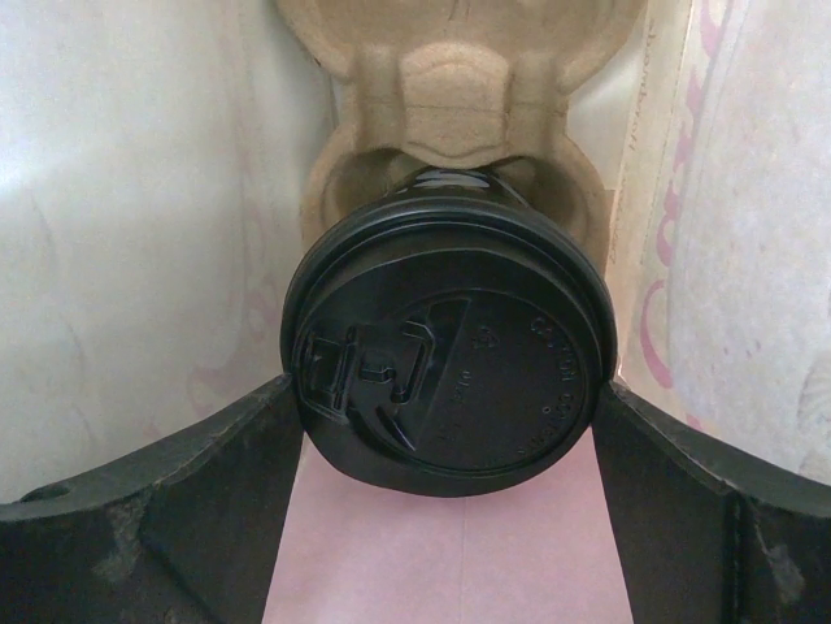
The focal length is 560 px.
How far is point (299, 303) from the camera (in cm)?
14.1
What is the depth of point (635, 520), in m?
0.112
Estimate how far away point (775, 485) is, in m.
0.077
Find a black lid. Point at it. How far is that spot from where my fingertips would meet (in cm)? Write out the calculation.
Where the fingertips would meet: at (446, 387), depth ≈ 14.9 cm
Black lid: at (447, 324), depth ≈ 13.7 cm
Ahead = object depth - fingertip depth = 13.7 - 14.9 = -1.2 cm
Right of the fingertips ≈ 0.0 cm
Down from the fingertips ≈ -1.7 cm
Total distance = √(ahead² + right² + down²) = √((-1.2)² + 0.0² + (-1.7)²) = 2.1 cm
